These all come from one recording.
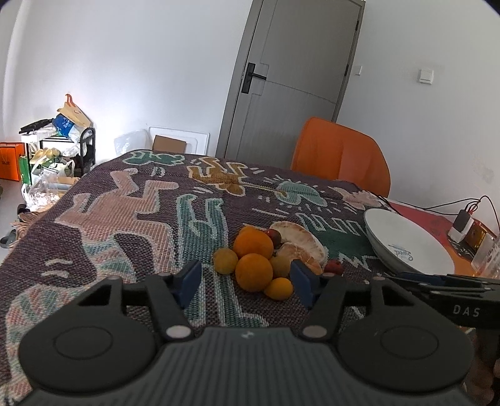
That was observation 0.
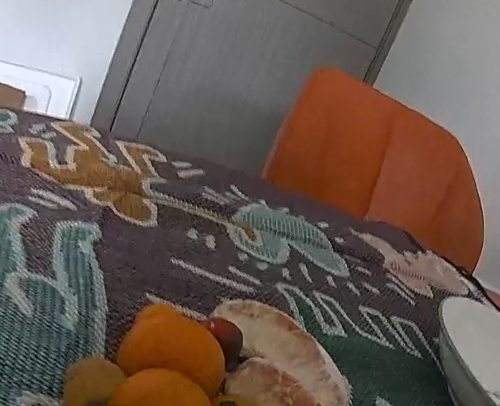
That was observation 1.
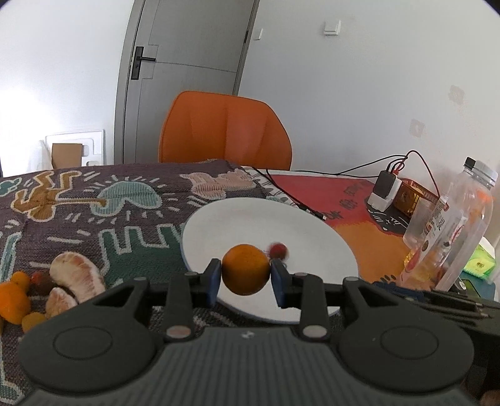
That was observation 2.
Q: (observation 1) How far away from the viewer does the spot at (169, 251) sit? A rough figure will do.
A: 32 cm.
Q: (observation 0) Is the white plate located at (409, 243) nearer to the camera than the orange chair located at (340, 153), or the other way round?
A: The white plate.
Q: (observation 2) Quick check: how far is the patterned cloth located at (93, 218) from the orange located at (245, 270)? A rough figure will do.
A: 25 cm.
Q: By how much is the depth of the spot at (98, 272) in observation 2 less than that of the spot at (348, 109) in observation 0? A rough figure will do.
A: 136 cm.
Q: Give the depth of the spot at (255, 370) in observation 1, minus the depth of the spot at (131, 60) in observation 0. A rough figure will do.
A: -104 cm.
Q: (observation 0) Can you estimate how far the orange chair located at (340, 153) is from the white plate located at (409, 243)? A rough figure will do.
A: 59 cm.
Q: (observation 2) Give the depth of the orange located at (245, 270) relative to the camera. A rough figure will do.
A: 13 cm.
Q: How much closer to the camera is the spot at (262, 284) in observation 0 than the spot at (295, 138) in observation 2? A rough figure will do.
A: 95 cm.
